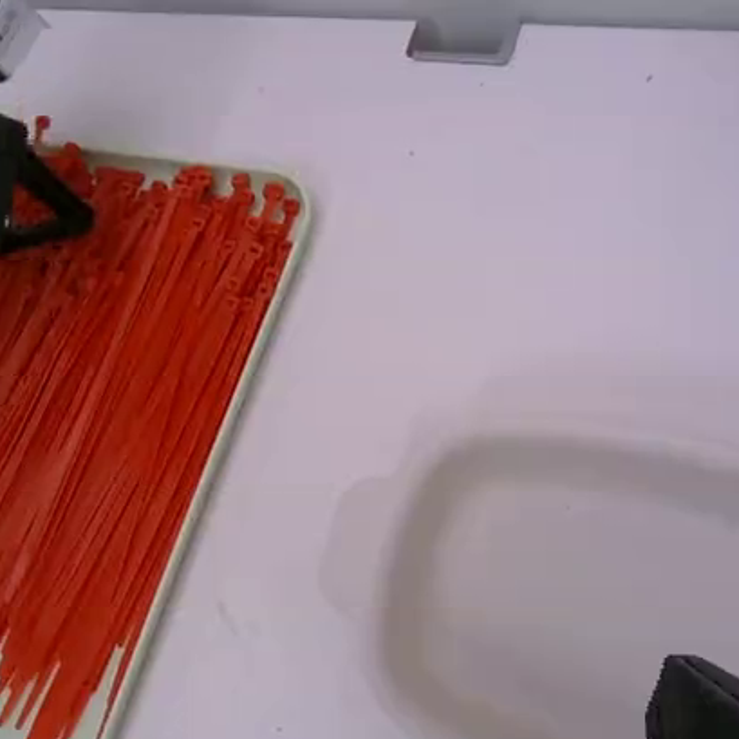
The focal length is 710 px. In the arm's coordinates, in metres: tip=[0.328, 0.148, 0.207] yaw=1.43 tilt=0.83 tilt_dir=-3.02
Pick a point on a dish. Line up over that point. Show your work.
Dish: pixel (602, 454)
Where the gripper would land: (471, 697)
Offset right in the picture ~ 0.065 m
Offset up in the picture ~ 0.099 m
Picture right, in the arm's axes = (cos(yaw), sin(yaw)) = (cos(1.43), sin(1.43)) = (0.140, 0.990)
Picture up, in the arm's axes = (-sin(yaw), cos(yaw)) = (-0.990, 0.140)
Move = offset right * picture right + offset up * picture up = 0.065 * (0.140, 0.990) + 0.099 * (-0.990, 0.140) = (-0.089, 0.078) m
New position = tip + move = (0.328, 0.148) + (-0.089, 0.078) = (0.239, 0.226) m
Distance to move = sqrt((-0.089)**2 + 0.078**2) = 0.118 m
Lined up to begin with (within 0.02 m)? 0.118 >= 0.02, so no
